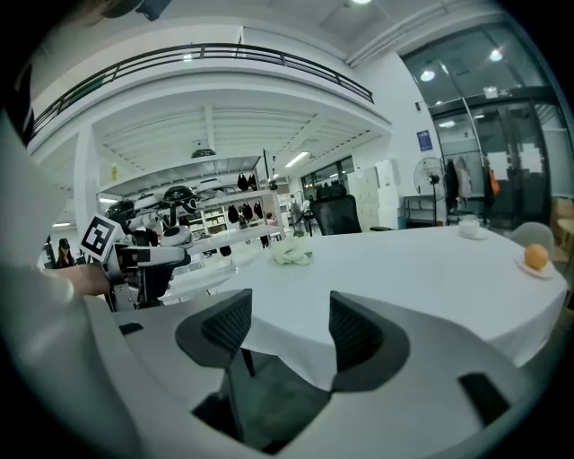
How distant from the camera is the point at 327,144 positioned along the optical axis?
369.0cm

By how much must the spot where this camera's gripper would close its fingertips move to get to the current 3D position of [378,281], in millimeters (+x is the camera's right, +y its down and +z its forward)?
(248, 94, 201)

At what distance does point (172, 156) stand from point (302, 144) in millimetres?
3236

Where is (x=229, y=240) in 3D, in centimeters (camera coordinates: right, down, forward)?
(-59.3, 13.4, 127.4)

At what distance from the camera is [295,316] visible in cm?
26.6

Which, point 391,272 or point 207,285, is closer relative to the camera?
point 391,272

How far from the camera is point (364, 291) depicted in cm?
29.0

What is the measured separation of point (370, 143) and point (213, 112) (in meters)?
3.73

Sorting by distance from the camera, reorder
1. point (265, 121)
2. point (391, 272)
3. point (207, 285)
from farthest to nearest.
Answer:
point (265, 121)
point (207, 285)
point (391, 272)

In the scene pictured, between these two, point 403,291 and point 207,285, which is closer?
point 403,291

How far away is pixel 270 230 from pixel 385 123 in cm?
359.1

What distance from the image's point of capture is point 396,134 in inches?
92.12

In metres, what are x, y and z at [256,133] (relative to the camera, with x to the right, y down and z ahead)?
(-0.671, -1.984, 2.468)

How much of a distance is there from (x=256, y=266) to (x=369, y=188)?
3.59 metres

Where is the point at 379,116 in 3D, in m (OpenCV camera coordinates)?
(2.005, -2.455, 2.128)

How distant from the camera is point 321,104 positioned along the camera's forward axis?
1544 millimetres

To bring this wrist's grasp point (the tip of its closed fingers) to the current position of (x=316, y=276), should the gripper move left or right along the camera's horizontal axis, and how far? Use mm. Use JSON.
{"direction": "right", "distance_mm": 95}

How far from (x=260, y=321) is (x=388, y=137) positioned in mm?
4206

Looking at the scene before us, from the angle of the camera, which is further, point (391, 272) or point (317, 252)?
point (317, 252)

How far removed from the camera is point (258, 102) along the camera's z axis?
1.43 m

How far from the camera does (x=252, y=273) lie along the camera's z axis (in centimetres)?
51.5

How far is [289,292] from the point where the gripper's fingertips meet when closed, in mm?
286

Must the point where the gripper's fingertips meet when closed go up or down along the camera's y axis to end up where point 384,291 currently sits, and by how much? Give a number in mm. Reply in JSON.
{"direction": "down", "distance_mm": 103}

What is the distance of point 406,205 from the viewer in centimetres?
257.2

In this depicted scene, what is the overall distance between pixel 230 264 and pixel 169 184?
1.32 m

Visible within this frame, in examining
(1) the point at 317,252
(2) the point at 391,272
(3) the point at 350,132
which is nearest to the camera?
(2) the point at 391,272

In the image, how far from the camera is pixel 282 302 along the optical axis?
0.32m
